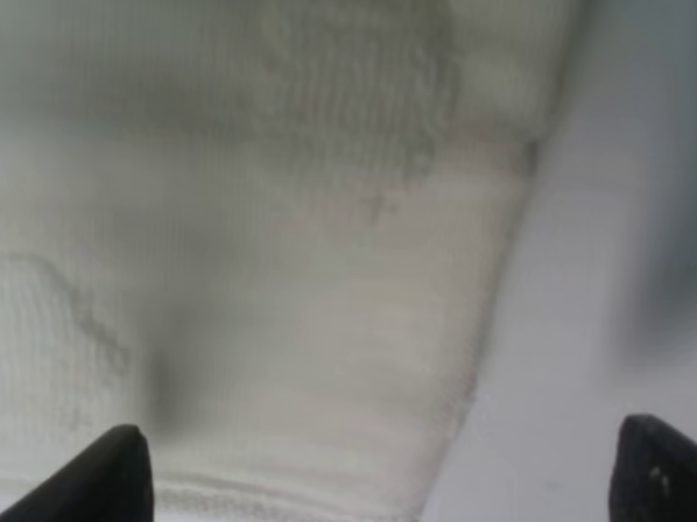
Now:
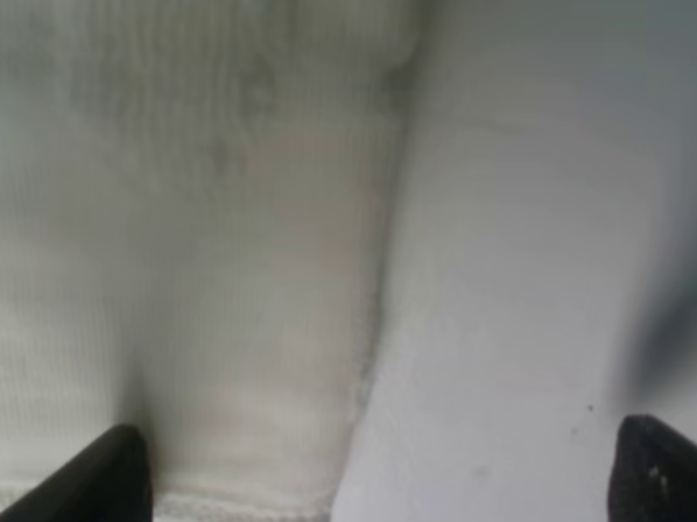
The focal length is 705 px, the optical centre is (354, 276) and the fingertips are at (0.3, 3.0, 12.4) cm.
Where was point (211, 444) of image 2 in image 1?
[312, 459]
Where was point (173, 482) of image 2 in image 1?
[281, 490]
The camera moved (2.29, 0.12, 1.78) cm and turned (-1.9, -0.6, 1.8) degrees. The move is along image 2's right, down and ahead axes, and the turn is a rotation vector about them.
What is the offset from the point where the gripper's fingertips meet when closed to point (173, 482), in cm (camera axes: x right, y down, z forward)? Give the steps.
In image 1: (281, 490)
Lens distortion: small
Corrected for the turn = (281, 490) rotated by (1.9, 0.6, -1.8) degrees = (295, 467)
Shift in x = 295 - 173 = 122 px
Pixels from centre = 295 - 354 = -59 px
Depth = (focal length * move right - pixels from centre * move ahead) / shift = (705 * 2.29 - (-59) * 1.78) / 122 = (1614.45 - (-105.02)) / 122 = 1719.47 / 122 = 14.1 cm
Right of the camera = (x - centre x) * depth / focal length = (173 - 354) * 14.1 / 705 = -3.6 cm
Down from the camera = (y - centre y) * depth / focal length = (482 - 276) * 14.1 / 705 = 4.1 cm
From the fingertips = (right, down, depth) - fingertips = (-3.6, 4.1, 14.1) - (0.3, 3.0, 12.4) = (-3.9, 1.1, 1.7) cm
Would the fingertips close on that exact spot? maybe
